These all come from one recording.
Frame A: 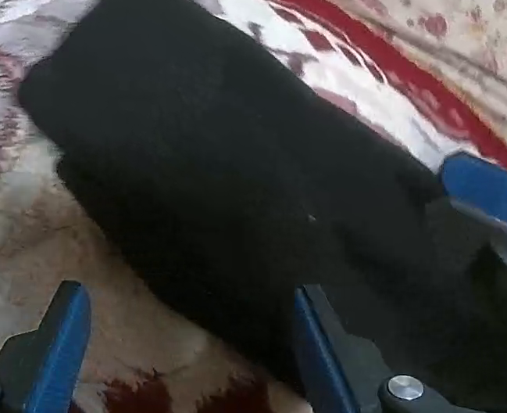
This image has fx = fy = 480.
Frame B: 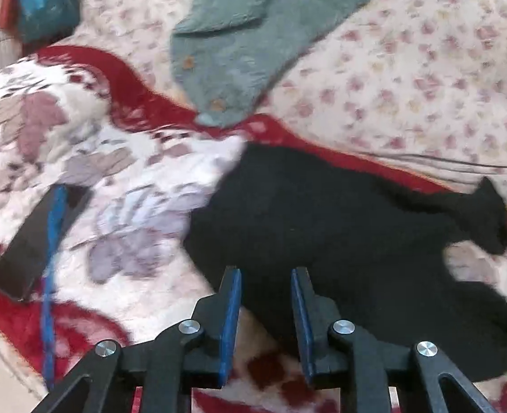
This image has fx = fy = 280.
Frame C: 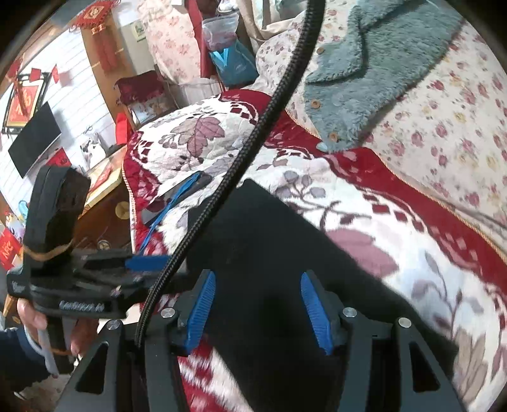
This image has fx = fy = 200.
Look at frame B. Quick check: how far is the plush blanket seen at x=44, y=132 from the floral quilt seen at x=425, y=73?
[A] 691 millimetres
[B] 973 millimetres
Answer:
A
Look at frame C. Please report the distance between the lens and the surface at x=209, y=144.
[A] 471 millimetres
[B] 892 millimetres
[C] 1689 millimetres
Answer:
A
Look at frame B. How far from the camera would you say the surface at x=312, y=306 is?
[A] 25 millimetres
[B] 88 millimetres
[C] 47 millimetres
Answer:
B
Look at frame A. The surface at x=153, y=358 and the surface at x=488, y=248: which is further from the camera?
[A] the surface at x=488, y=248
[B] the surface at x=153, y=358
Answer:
B
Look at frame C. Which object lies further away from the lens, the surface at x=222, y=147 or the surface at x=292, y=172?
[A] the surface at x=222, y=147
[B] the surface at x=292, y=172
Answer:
A
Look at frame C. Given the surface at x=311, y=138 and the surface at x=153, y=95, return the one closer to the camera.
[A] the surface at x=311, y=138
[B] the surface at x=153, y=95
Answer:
A
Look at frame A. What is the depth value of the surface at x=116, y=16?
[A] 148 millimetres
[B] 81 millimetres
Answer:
A
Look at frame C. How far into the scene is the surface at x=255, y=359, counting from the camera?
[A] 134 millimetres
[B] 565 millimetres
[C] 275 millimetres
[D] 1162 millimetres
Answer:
A
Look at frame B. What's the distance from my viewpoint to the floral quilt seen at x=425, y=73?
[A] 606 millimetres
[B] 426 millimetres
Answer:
B
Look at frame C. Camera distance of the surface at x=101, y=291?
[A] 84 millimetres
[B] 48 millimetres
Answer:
A
